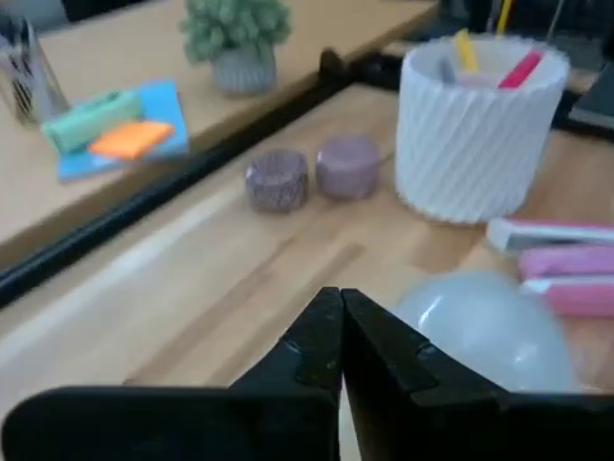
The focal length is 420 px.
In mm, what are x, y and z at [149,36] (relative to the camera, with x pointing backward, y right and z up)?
(-864, -337, 412)

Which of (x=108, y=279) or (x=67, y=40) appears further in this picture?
(x=67, y=40)

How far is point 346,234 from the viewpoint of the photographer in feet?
1.209

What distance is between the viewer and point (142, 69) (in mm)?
713

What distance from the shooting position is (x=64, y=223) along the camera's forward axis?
1.361ft

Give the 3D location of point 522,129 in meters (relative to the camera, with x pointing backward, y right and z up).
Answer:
(-0.307, 0.156, 0.073)

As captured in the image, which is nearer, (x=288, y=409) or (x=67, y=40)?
(x=288, y=409)

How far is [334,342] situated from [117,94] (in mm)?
570

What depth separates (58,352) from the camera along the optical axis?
29.2cm

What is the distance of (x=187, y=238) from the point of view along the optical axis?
377 mm

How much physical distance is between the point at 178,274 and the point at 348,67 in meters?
0.415

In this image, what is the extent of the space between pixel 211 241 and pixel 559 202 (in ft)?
1.045

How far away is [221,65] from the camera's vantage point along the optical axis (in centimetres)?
55.4

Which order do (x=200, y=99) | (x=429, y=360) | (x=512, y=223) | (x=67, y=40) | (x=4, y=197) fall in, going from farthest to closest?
(x=67, y=40)
(x=200, y=99)
(x=4, y=197)
(x=512, y=223)
(x=429, y=360)

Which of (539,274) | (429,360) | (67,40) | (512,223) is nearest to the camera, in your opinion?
(429,360)

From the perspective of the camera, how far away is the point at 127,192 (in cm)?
45.5

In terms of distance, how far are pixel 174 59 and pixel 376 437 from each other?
0.789m

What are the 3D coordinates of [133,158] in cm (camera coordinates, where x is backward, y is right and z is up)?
(-46.1, -19.7, 8.2)

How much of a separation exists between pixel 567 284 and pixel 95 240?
1.248ft

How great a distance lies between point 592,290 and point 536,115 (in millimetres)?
126

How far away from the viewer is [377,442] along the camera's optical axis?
0.232ft

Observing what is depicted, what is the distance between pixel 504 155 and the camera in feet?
1.042

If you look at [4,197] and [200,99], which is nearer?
[4,197]
